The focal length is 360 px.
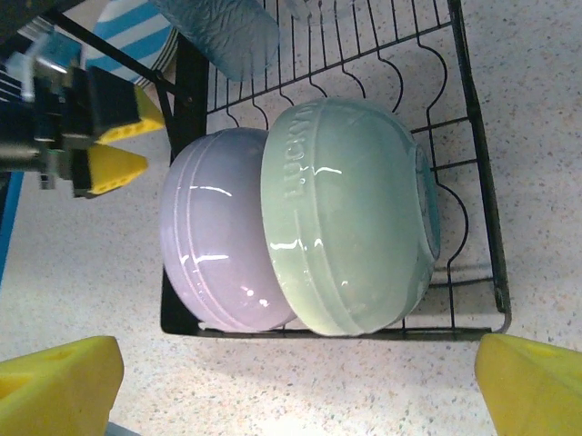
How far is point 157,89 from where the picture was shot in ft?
1.16

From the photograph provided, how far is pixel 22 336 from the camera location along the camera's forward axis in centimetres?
58.3

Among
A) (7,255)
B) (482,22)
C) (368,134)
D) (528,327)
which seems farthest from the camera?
(7,255)

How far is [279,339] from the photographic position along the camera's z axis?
1.150ft

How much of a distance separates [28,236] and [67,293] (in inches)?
7.00

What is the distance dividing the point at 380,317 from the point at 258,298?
0.07 m

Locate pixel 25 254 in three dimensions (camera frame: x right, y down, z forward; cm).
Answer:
(-47.3, 5.9, 62.6)

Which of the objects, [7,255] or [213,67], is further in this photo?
[7,255]

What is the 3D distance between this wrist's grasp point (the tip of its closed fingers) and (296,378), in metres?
0.27

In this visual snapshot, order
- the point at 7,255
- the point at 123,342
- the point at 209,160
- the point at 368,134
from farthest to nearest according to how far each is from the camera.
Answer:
the point at 7,255, the point at 123,342, the point at 209,160, the point at 368,134

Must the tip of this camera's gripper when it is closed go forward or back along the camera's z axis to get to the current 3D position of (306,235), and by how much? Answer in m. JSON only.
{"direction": "forward", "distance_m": 0.079}

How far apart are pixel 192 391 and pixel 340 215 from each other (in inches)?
12.62

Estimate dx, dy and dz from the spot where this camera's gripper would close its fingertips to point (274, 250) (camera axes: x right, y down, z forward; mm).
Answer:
(-11, -20, 88)

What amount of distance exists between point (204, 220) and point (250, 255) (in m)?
0.03

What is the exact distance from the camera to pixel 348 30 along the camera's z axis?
1.195 ft

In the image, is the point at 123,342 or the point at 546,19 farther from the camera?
the point at 123,342

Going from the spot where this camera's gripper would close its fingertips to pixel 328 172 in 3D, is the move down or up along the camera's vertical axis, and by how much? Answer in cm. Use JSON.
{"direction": "up", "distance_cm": 5.9}

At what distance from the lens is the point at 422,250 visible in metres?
0.19

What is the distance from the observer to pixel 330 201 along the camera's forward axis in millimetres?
171

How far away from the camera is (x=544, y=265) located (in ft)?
0.84

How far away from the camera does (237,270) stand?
20.4 cm

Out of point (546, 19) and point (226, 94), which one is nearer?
point (546, 19)

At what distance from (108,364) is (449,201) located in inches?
10.89

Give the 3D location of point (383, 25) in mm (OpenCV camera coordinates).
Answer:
(89, -191, 345)

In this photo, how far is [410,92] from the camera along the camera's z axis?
325mm

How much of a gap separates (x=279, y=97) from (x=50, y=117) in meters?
0.23

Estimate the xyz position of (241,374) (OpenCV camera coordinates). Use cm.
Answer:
(-5.2, 15.7, 36.4)
